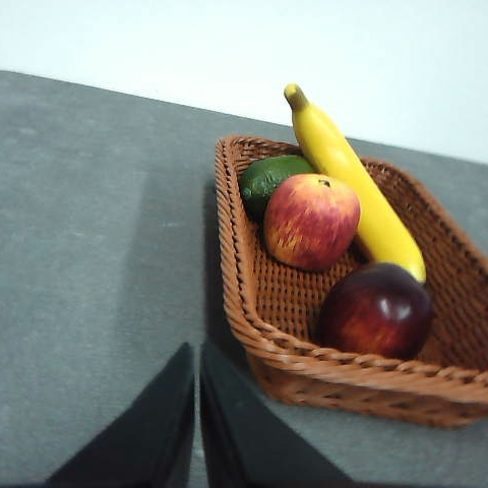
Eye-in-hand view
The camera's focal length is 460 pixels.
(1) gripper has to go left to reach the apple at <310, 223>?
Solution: No.
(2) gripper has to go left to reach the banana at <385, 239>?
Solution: No.
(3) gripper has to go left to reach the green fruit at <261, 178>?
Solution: No.
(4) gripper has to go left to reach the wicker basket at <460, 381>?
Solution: No.
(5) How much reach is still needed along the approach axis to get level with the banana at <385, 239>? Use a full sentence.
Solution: Along the tool axis, the banana at <385, 239> sits beyond the tool tip by 235 millimeters.
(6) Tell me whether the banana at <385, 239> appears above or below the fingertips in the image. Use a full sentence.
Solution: The banana at <385, 239> appears above the fingertips in the image.
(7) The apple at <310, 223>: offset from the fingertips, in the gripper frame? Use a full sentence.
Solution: You'd move 79 millimeters to the right, 29 millimeters down and 207 millimeters forward.
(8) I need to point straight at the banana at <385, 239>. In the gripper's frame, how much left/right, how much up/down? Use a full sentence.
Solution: It's 146 millimeters to the right and 52 millimeters down in the gripper's frame.
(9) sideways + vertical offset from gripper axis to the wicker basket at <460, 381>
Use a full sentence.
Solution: The gripper should go 124 millimeters to the right and 68 millimeters down.
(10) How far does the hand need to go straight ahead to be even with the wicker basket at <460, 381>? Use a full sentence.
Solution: For the fingertips to be even with the wicker basket at <460, 381>, the arm must advance 80 millimeters.
